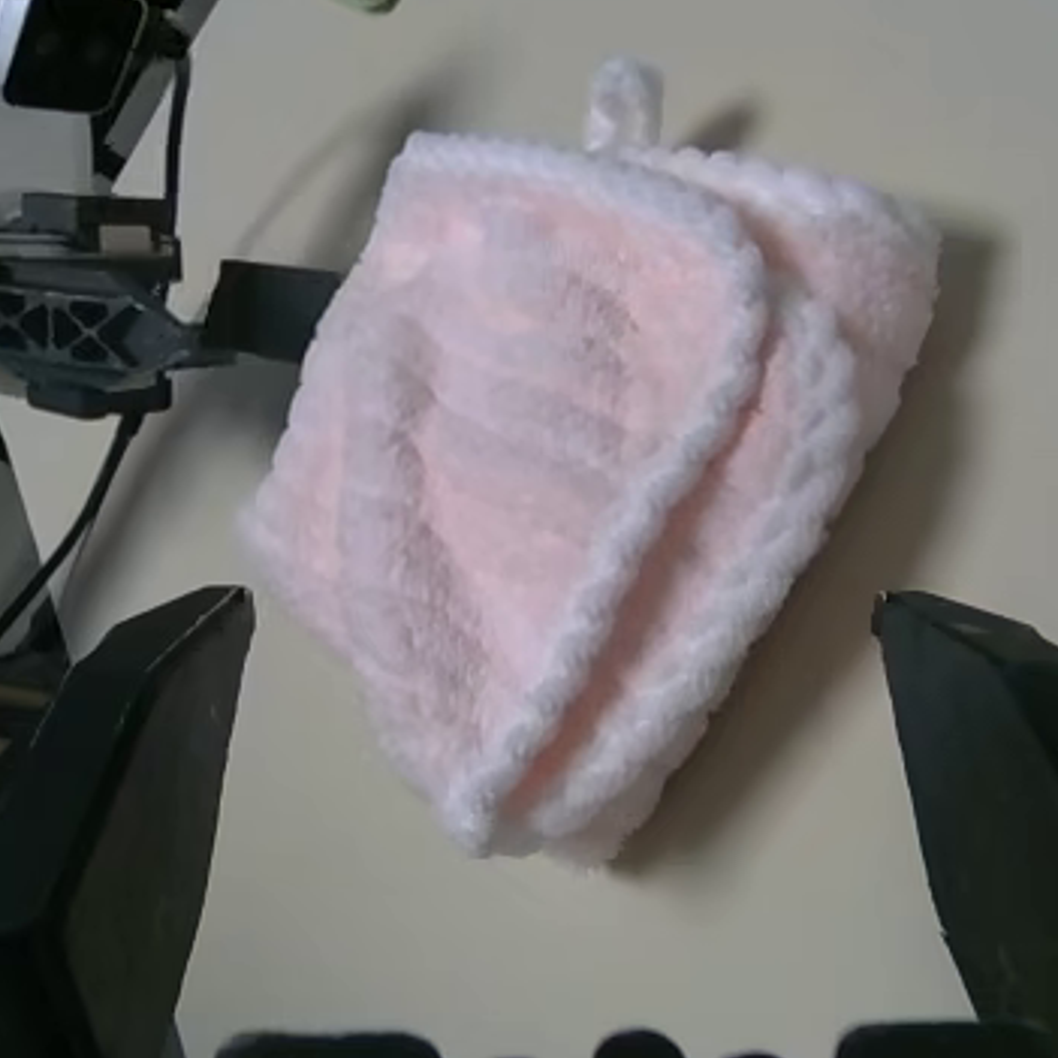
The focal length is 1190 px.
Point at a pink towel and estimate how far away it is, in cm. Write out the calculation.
Pixel: (601, 378)
Endpoints: (392, 758), (713, 157)
Size in pixels = sqrt((713 - 392)^2 + (758 - 157)^2) = 681 px
Real size: about 11.2 cm
Depth = focal length * real size / size in pixels = 1190 * 11.2 / 681 = 19.6 cm
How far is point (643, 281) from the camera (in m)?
0.199
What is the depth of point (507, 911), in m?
0.217
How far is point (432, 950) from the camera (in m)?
0.228
